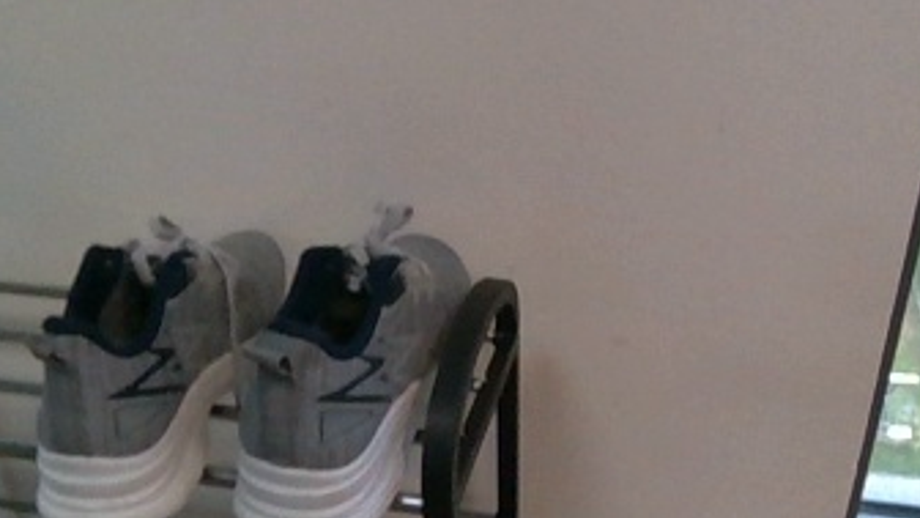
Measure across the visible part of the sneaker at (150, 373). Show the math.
Physical size ≈ 9.4 cm
Endpoints: (45, 326), (213, 402)
Size in the image = √((213 - 45)² + (402 - 326)²) = 184 px
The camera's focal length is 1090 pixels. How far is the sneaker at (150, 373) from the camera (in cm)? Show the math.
Distance from the camera = focal length × physical size / size in the image = 1090 × 9.4 / 184 = 55.7 cm
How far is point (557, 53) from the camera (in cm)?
56.6
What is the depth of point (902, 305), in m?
0.665
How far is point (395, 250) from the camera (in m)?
0.564
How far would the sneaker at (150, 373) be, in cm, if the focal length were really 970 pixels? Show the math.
Distance from the camera = focal length × physical size / size in the image = 970 × 9.4 / 184 = 49.6 cm
